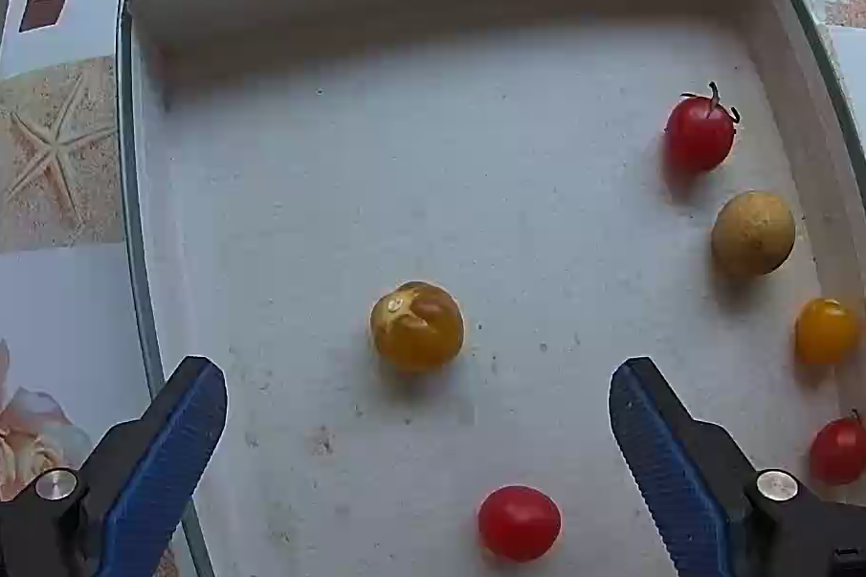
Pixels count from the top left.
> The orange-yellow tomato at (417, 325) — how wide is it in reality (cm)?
2.3 cm
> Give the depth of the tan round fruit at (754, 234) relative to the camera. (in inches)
5.9 in
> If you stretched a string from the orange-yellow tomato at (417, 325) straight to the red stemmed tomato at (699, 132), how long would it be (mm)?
100 mm
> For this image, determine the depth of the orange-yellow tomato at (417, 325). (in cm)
14.3 cm
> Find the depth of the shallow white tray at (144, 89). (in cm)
15.2 cm
